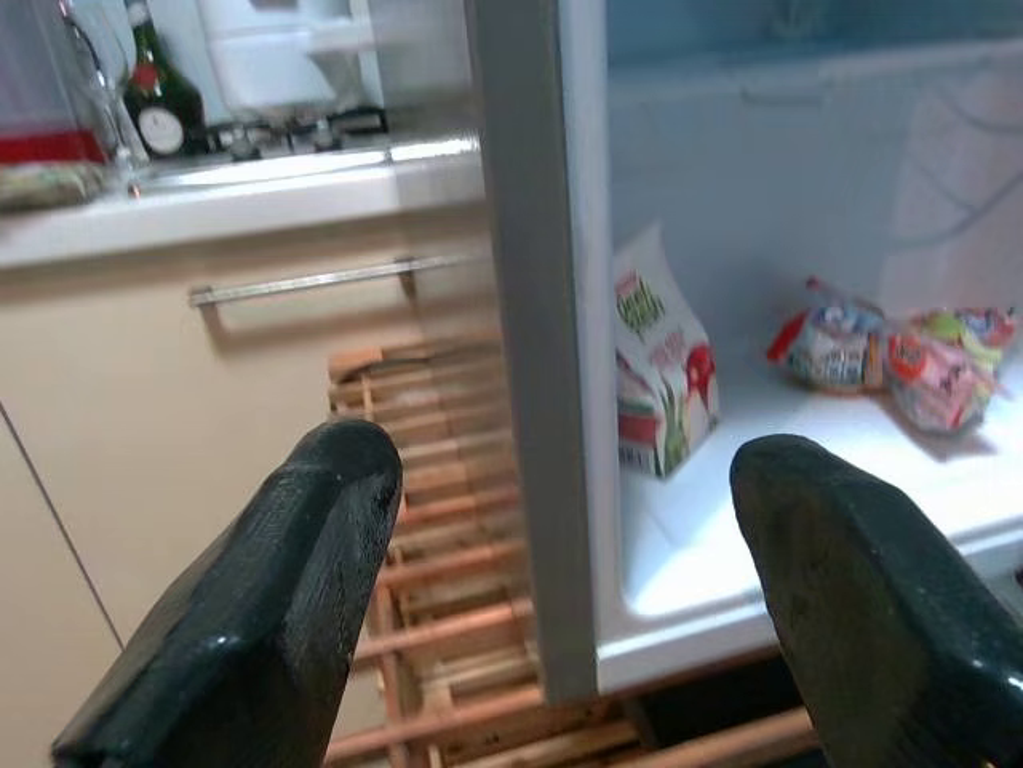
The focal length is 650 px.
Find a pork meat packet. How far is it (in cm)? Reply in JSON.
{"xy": [662, 344], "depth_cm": 32.6}
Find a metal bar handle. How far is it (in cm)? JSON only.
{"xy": [200, 296], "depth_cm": 56.9}
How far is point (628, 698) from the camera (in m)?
0.28
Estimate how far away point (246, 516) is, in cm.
6.9
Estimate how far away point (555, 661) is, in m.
0.25
